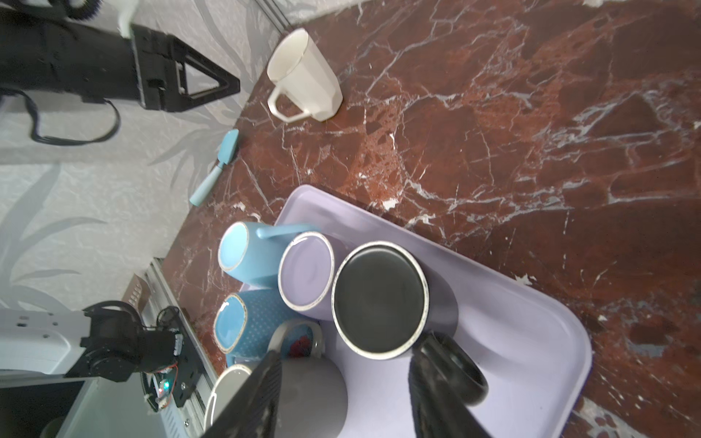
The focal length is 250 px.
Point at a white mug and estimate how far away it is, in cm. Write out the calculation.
Location: (300, 73)
Edges: (267, 101), (328, 64)
Apparent size = √((328 − 267)² + (101 − 64)²) = 71 px
Physical size ≈ 10.8 cm
Depth = focal length × physical size / apparent size = 250 × 10.8 / 71 = 38.0 cm
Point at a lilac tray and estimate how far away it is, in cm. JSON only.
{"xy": [522, 335], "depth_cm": 20.4}
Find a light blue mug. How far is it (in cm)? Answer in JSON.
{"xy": [254, 244], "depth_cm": 28.6}
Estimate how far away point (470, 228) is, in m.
0.256
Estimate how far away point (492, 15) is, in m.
0.324
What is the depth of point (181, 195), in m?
0.687
